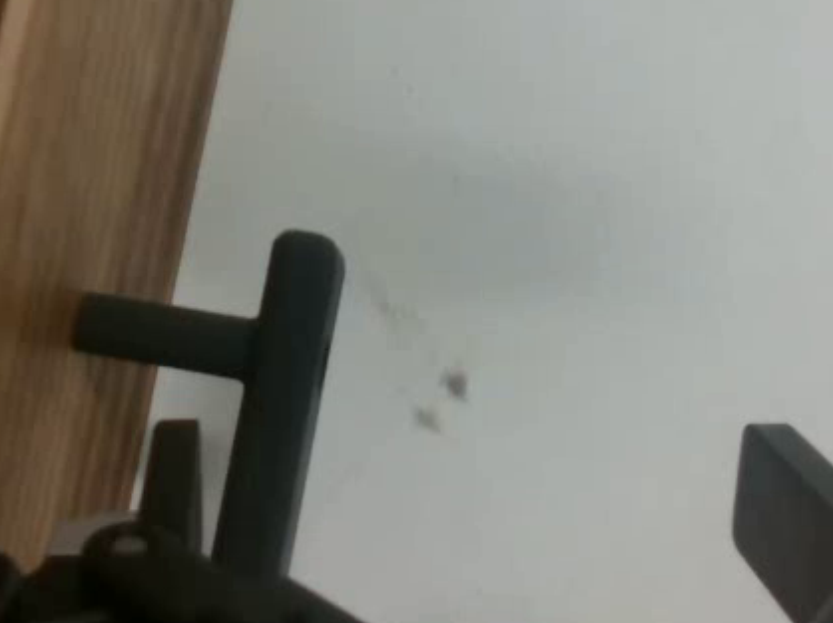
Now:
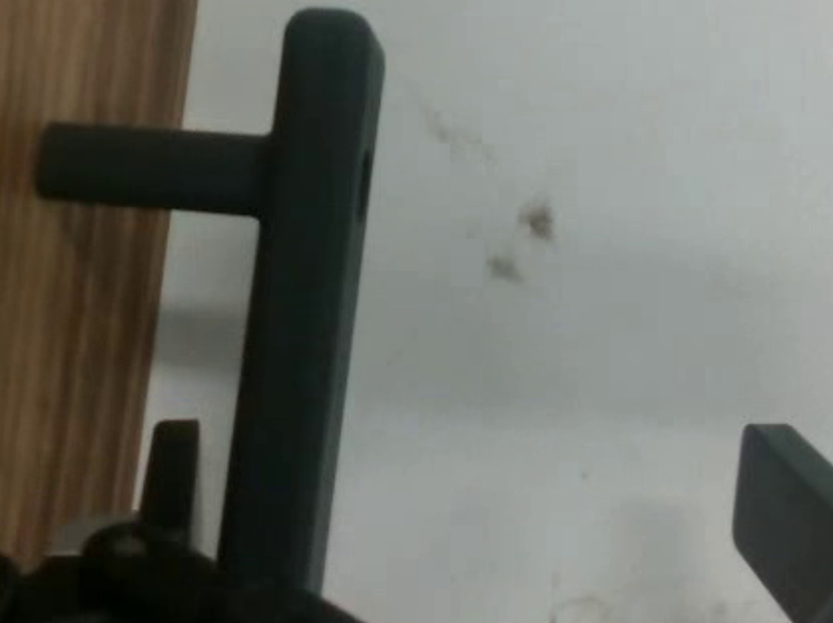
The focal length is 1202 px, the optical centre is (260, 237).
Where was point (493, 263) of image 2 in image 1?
[419, 415]
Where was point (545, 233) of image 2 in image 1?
[459, 392]
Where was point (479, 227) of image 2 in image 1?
[409, 385]
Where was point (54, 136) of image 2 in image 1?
[89, 302]
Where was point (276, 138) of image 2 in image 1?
[260, 322]
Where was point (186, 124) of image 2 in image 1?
[180, 279]
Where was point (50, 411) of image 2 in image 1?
[65, 515]
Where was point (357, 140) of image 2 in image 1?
[321, 333]
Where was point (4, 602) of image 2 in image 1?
on the gripper
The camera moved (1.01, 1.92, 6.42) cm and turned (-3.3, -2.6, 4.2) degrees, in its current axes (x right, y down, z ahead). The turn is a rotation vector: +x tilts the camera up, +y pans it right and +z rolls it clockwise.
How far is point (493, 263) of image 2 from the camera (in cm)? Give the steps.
Same point in image 1: (419, 415)
Lens distortion: small
Corrected for the turn = (419, 415) rotated by (3.3, 2.6, -4.2) degrees = (484, 332)
Parallax in y = 332 - 263 = 69 px
Pixels from centre = 332 - 237 = 95 px
Depth = (focal length * move down - pixels from centre * move ahead) / parallax = (1202 * 1.92 - 95 * 6.42) / 69 = (2307.84 - 609.9) / 69 = 1697.94 / 69 = 24.6 cm
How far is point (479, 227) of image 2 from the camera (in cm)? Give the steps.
Same point in image 1: (409, 385)
Lens distortion: small
Corrected for the turn = (409, 385) rotated by (3.3, 2.6, -4.2) degrees = (472, 303)
Parallax in y = 303 - 227 = 76 px
Pixels from centre = 303 - 237 = 66 px
Depth = (focal length * move down - pixels from centre * move ahead) / parallax = (1202 * 1.92 - 66 * 6.42) / 76 = (2307.84 - 423.72) / 76 = 1884.12 / 76 = 24.8 cm
